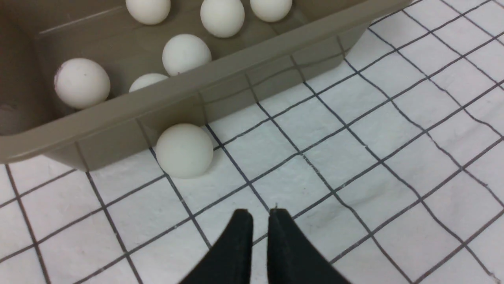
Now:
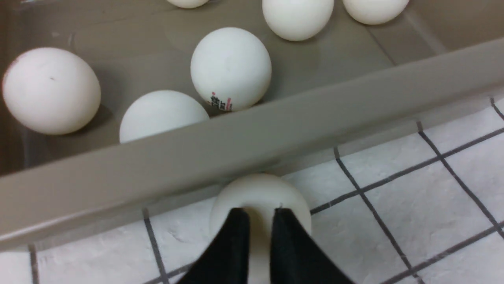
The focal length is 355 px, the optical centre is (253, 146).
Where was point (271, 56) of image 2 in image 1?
[209, 47]
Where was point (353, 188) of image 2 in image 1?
[267, 117]
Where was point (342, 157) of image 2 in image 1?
[260, 101]
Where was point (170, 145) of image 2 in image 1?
[166, 81]
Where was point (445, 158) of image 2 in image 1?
[318, 95]
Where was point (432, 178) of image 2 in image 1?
[311, 106]
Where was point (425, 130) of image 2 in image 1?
[307, 81]
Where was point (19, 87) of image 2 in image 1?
[66, 81]
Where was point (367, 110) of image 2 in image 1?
[242, 60]
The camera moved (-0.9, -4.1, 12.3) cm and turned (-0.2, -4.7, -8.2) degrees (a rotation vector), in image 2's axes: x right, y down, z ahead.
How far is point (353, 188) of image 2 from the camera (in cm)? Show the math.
Same point in image 1: (267, 117)
Lens distortion: small
With the camera's turn undone = (267, 117) rotated by (0.2, 4.7, 8.2) degrees = (300, 120)
Shift in y = 120 - 188 = -68 px
Pixels from centre = 120 - 146 = -26 px
Depth = (focal length × move down - pixels from centre × move ahead) / shift = (355 × (-4.1) - (-26) × 12.3) / (-68) = (-1455.5 - (-319.8)) / (-68) = -1135.7 / (-68) = 16.7 cm
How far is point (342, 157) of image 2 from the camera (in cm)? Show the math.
Same point in image 1: (260, 101)
Lens distortion: small
With the camera's turn undone = (260, 101) rotated by (0.2, 4.7, 8.2) degrees = (296, 103)
Shift in y = 103 - 157 = -54 px
Pixels from centre = 103 - 146 = -43 px
Depth = (focal length × move down - pixels from centre × move ahead) / shift = (355 × (-4.1) - (-43) × 12.3) / (-54) = (-1455.5 - (-528.9)) / (-54) = -926.6 / (-54) = 17.2 cm
